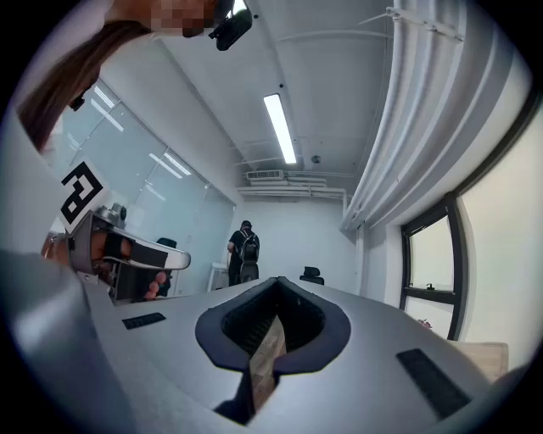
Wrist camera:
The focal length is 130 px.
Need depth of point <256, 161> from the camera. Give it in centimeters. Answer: 260.8 centimeters from the camera.
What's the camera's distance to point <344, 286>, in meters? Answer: Depth: 2.210 meters.
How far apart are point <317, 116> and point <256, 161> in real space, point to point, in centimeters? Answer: 147.9 centimeters
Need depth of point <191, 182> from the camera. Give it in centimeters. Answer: It's 215.1 centimeters away.
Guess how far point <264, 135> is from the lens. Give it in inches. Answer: It's roughly 91.7 inches from the lens.
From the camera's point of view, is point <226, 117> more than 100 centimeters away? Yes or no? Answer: yes
